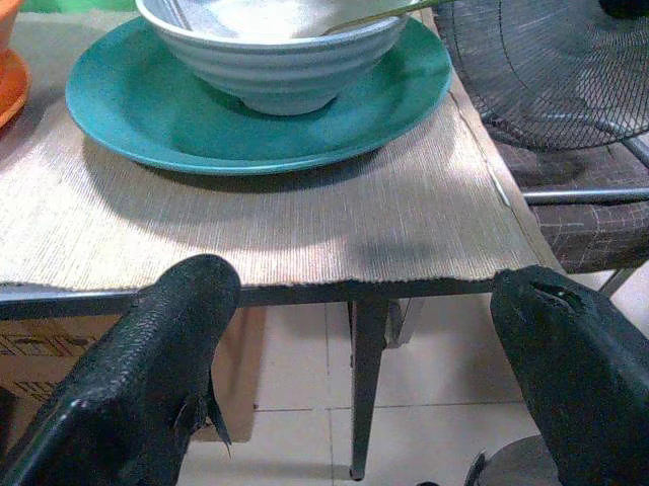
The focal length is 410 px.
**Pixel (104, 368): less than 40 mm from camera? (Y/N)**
N

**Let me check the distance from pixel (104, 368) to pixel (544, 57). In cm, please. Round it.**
60 cm or so.

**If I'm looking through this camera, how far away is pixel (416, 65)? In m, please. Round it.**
It's about 0.24 m away.

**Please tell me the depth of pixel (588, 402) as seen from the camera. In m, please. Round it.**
0.07 m or so.

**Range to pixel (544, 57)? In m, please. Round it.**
Roughly 0.51 m from the viewpoint.

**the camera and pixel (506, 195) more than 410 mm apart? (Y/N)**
N

